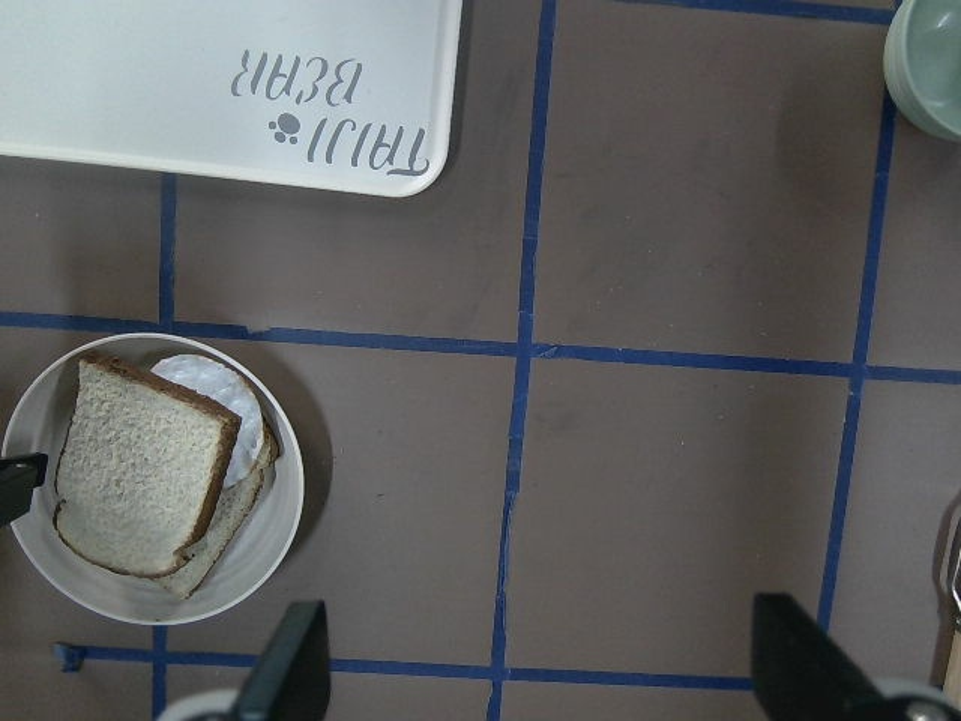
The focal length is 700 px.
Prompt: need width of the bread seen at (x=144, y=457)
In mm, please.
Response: 107

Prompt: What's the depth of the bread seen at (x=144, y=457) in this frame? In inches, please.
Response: 17.4

